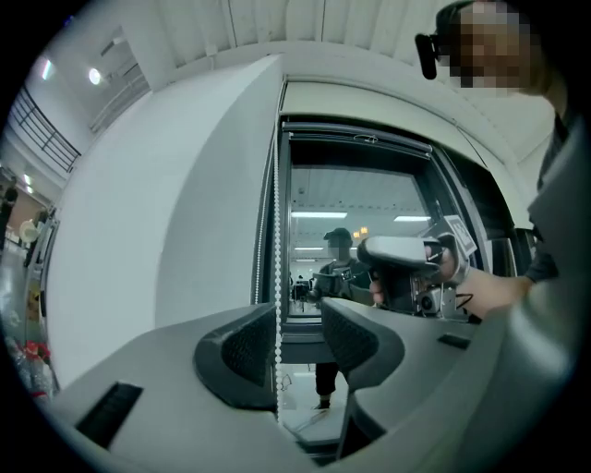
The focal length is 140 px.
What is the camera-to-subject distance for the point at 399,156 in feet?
1.80

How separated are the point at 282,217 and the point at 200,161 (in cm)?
27.3

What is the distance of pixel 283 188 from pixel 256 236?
188 millimetres

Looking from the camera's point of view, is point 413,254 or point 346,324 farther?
point 413,254

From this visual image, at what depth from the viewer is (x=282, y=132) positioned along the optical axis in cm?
52.9

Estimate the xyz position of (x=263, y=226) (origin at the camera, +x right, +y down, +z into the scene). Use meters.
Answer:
(-0.082, -0.020, 0.355)

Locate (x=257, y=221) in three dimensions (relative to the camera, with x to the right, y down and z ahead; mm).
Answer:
(-98, -34, 351)

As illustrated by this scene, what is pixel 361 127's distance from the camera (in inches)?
20.43

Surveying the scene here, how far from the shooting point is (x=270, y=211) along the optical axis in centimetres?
39.3

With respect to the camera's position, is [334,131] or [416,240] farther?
[334,131]

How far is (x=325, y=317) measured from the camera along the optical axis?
10.6cm

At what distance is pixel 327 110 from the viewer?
0.51m

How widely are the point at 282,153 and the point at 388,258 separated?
50.8cm

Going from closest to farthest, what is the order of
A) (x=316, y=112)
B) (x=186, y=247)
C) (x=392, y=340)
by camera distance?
(x=392, y=340) < (x=186, y=247) < (x=316, y=112)

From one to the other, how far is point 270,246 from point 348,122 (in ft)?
2.14

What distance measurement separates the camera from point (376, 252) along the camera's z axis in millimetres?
140

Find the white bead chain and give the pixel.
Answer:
(276,241)

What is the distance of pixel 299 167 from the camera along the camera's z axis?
66.1 cm
